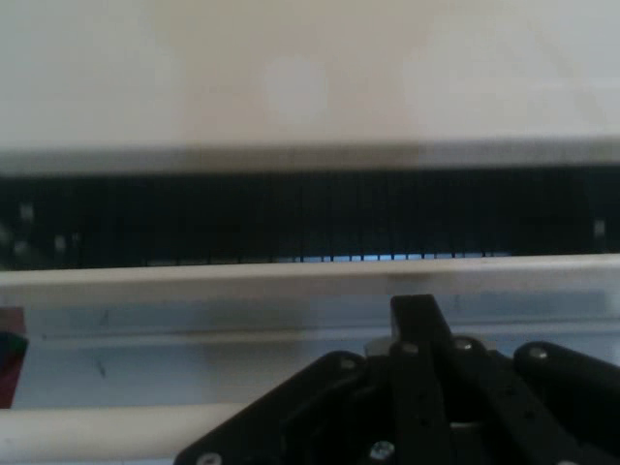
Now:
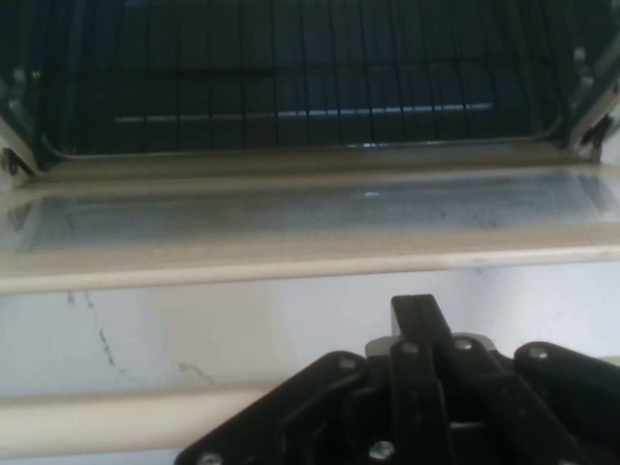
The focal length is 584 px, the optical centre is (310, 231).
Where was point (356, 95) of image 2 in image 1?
[380, 244]
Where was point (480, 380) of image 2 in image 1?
on the gripper
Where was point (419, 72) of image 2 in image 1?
[442, 222]
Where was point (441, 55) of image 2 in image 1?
[463, 206]
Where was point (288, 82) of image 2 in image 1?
[314, 230]
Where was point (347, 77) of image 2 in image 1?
[371, 226]
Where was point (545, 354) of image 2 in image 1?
on the gripper
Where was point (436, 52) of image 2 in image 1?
[458, 202]
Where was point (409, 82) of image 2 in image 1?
[431, 232]
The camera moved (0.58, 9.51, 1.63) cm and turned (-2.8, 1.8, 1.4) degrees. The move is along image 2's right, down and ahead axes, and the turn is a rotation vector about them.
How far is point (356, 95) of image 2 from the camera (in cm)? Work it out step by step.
Match in image 1: (380, 244)
Lens distortion: small
Corrected for the turn = (380, 244) rotated by (2.8, -1.8, -1.4) degrees = (361, 214)
Parallax in y = 214 - 95 = 119 px
Pixels from centre = 214 - 231 = -17 px
Depth = (focal length * move down - pixels from centre * move ahead) / parallax = (584 * 9.51 - (-17) * 1.63) / 119 = (5553.84 - (-27.71)) / 119 = 5581.55 / 119 = 46.9 cm
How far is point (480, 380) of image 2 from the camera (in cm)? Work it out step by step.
Match in image 1: it moves with the camera, so can't triangulate
Estimated depth ≈ 11.8 cm
